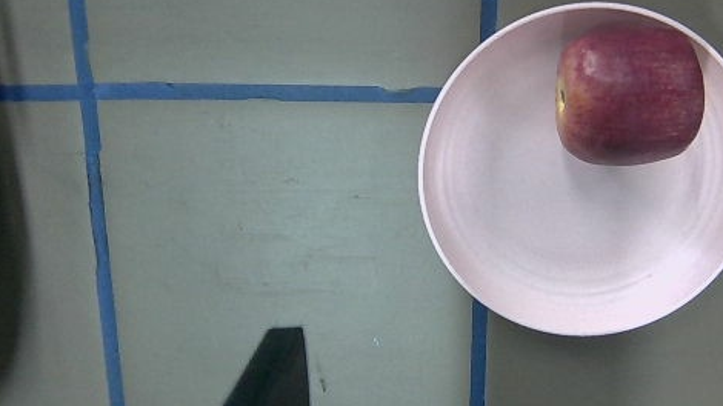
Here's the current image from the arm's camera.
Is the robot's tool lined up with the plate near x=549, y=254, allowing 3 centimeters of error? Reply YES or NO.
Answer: NO
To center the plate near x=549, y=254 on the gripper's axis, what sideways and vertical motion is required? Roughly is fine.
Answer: You'd move 0.03 meters to the right and 0.07 meters down.
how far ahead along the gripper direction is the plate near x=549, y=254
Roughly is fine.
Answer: Close to 0.28 meters.
